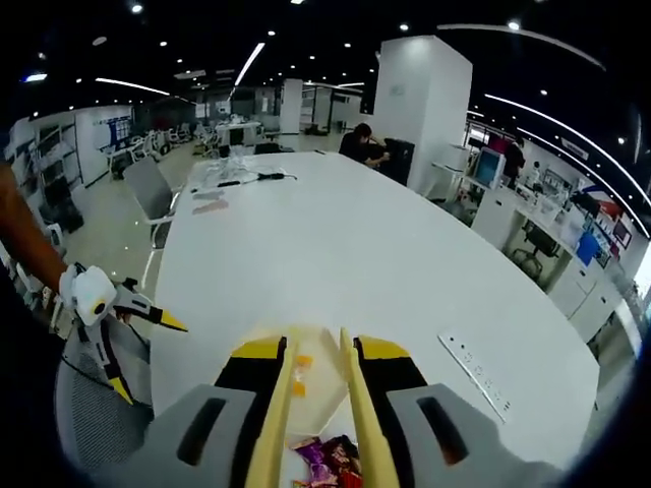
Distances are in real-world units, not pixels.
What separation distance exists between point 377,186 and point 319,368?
1.003 m

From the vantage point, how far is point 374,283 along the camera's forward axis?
1.700 ft

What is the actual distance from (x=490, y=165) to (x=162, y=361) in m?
2.633

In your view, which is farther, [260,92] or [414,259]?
[260,92]

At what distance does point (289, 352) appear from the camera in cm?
8.8

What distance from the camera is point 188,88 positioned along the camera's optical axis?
4.382m

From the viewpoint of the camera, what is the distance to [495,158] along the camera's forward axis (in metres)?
1.503

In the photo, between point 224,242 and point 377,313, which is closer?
point 377,313

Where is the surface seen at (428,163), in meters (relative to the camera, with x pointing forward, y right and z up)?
(2.503, 1.436, 1.108)

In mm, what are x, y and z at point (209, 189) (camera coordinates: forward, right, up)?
(916, -549, 269)

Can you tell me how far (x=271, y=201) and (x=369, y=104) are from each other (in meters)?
3.148

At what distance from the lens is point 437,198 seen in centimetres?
288.4

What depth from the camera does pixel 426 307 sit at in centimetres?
45.7

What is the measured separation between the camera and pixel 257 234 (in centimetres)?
64.6

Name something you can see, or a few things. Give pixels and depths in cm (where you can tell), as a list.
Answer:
- container (324, 391): 28.9 cm
- person (361, 143): 233.0 cm
- socket strip (472, 373): 30.4 cm
- snacks (326, 463)

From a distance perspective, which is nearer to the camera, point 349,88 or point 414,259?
point 414,259

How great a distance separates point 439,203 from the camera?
9.056 ft

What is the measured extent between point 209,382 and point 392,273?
493 millimetres
